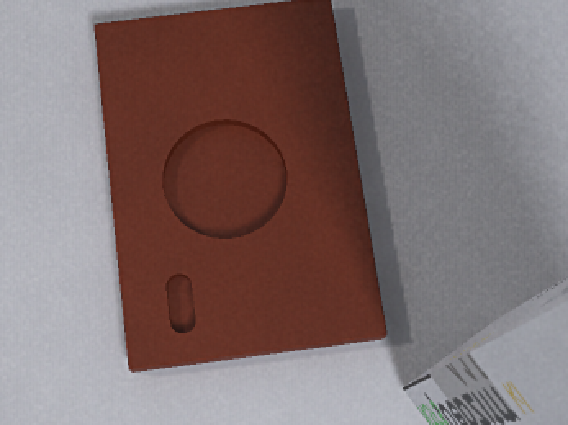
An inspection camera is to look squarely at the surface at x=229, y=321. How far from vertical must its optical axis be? 0°.
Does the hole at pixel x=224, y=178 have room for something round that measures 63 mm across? No.
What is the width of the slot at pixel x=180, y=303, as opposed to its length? 7 mm.
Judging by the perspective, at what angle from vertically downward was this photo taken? 16°.
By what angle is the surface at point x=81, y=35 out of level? 0°.
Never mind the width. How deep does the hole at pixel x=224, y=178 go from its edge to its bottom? 4 mm.
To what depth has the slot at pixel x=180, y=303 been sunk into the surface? 4 mm.
